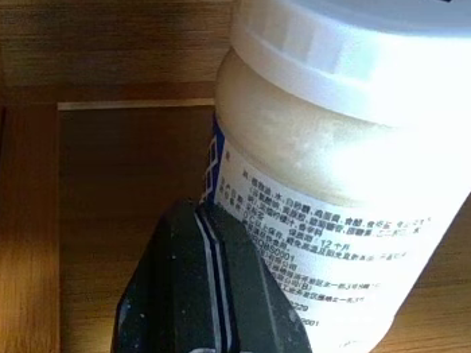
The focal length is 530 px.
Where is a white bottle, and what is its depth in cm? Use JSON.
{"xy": [380, 61], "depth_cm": 7.3}
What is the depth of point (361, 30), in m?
0.07
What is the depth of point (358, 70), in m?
0.07
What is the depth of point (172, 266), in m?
0.08
